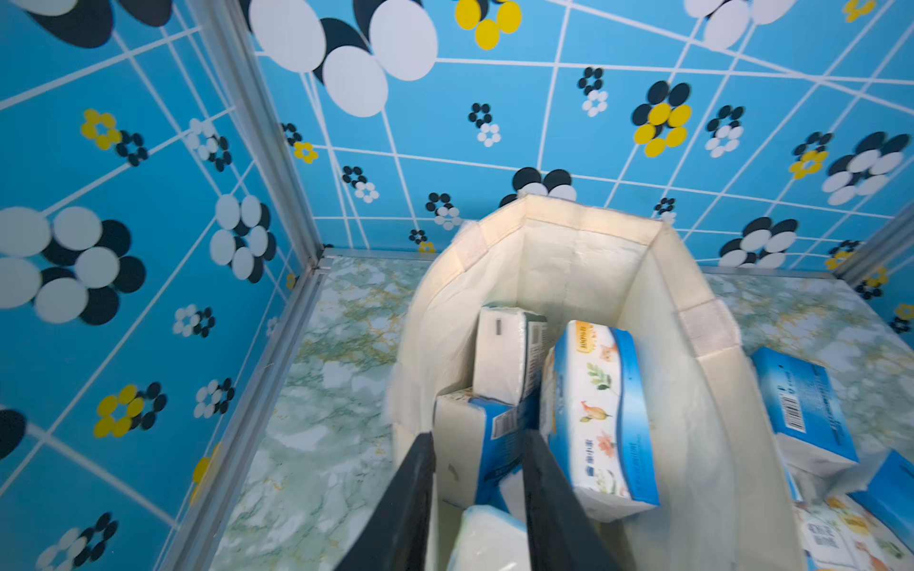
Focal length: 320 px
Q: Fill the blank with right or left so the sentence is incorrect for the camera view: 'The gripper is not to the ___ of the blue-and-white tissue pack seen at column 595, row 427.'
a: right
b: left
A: b: left
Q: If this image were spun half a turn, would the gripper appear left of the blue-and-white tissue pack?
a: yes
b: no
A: b: no
